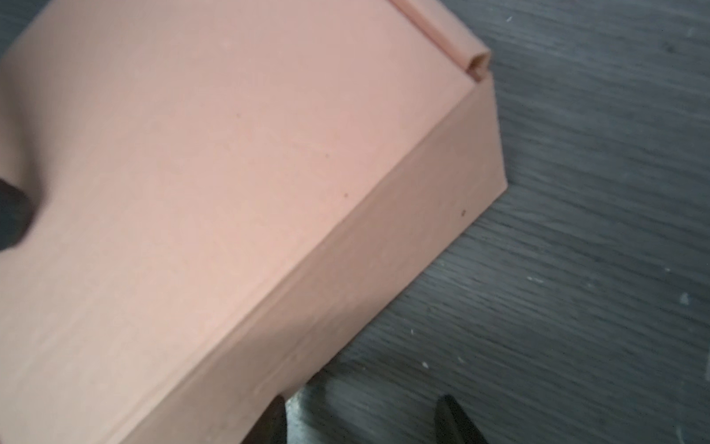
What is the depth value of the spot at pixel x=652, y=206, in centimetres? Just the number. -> 9.2
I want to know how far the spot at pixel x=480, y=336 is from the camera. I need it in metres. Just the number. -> 0.096
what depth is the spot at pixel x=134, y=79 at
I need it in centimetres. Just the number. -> 8.2
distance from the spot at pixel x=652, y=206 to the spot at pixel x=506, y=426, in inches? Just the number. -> 3.2
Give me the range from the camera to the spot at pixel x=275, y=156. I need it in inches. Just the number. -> 2.8
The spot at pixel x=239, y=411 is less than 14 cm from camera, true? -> Yes.
